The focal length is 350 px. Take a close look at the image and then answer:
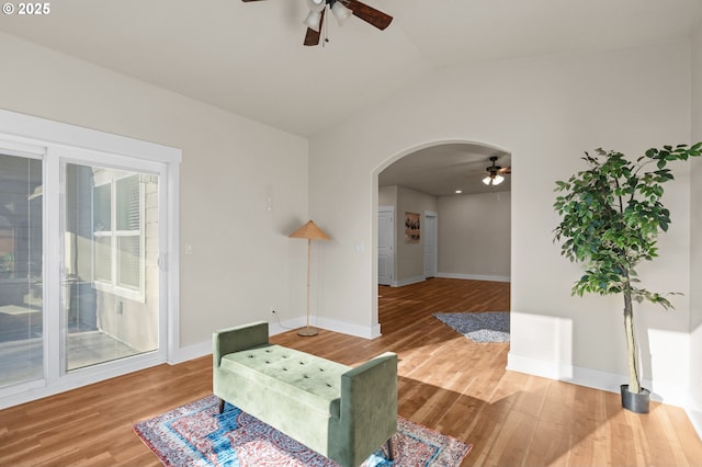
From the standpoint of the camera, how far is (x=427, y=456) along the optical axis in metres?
2.12

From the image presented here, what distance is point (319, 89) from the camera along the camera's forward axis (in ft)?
13.5

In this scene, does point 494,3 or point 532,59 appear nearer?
point 494,3

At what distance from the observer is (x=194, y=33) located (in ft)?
9.71

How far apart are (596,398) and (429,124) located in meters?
3.16

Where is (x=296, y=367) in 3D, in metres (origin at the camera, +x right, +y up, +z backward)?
(-0.36, -0.90, -2.34)

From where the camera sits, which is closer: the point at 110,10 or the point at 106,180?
the point at 110,10

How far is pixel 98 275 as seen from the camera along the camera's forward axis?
334 centimetres

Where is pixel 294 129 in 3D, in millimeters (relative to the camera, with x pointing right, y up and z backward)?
(-797, 1462, -4938)

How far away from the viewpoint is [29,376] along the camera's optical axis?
114 inches

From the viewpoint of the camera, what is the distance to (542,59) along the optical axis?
135 inches

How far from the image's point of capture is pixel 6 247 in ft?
9.21

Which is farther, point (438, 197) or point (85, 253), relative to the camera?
point (438, 197)

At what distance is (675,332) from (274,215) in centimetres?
432

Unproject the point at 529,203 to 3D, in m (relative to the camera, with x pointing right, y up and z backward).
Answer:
(1.77, 0.30, -3.48)

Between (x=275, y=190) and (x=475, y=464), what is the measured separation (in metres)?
3.81

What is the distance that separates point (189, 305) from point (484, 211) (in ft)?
28.9

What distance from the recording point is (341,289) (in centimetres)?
495

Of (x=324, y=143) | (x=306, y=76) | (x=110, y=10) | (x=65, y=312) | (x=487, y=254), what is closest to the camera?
(x=110, y=10)

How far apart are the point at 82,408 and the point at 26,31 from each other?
293cm

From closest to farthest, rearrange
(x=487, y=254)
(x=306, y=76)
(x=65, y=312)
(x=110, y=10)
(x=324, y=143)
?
(x=110, y=10) → (x=65, y=312) → (x=306, y=76) → (x=324, y=143) → (x=487, y=254)

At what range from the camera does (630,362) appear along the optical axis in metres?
2.76

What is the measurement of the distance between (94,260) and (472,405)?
3.61 m
